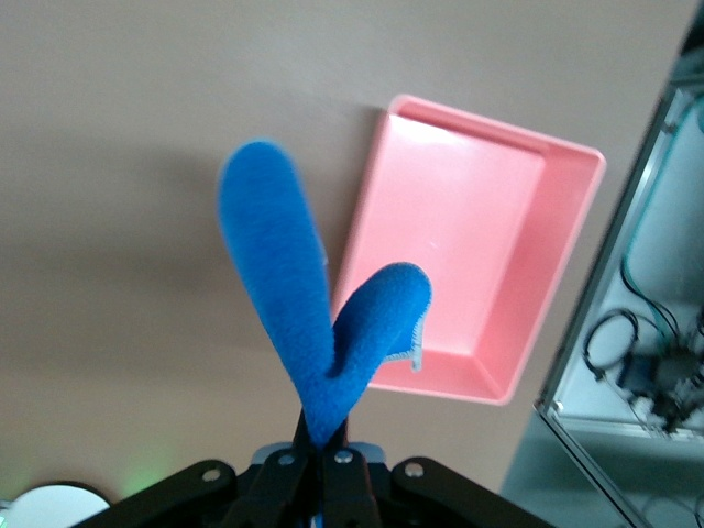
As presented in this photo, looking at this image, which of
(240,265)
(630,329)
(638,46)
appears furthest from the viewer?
(630,329)

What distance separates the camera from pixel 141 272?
1.735 ft

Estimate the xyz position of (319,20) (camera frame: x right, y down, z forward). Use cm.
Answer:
(-3.8, -26.9, 46.3)

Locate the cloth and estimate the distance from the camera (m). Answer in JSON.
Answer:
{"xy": [297, 319], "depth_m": 0.149}

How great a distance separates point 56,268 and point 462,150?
0.519 metres

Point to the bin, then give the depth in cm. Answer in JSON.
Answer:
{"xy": [473, 220], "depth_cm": 56.1}

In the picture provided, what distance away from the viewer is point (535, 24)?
0.493 meters

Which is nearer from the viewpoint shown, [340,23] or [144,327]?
[340,23]

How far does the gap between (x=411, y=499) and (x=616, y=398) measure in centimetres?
181.2

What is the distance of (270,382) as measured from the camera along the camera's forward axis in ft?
1.978

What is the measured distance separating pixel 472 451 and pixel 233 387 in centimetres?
39.9

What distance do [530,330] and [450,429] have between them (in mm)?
244

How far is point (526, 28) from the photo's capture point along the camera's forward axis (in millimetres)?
493

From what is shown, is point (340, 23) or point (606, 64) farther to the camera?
point (606, 64)

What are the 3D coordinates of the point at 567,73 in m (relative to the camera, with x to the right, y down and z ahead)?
(0.260, -0.236, 0.515)

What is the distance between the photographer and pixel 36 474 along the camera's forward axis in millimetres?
604

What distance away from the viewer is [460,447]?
68.7cm

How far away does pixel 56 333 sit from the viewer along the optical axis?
1.772 feet

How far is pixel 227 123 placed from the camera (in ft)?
1.592
